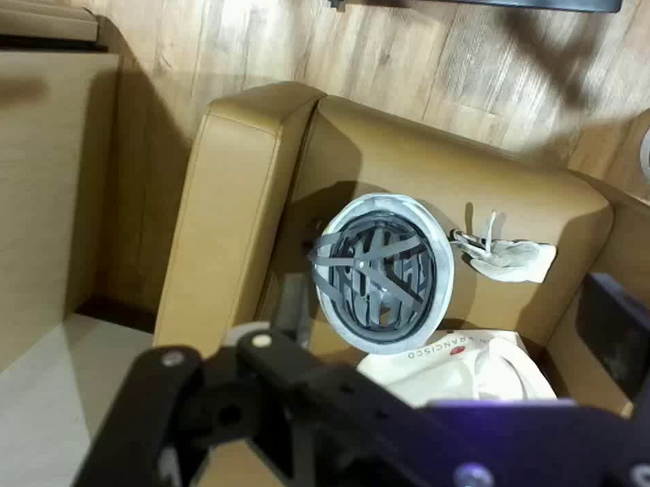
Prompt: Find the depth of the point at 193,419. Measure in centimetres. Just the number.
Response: 11

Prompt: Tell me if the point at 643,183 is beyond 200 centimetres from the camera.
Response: no

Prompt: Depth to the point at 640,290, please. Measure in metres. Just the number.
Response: 0.73

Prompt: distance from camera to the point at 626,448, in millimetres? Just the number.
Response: 73

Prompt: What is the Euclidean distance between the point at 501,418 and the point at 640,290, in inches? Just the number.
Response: 31

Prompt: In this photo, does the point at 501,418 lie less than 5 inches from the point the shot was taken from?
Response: yes

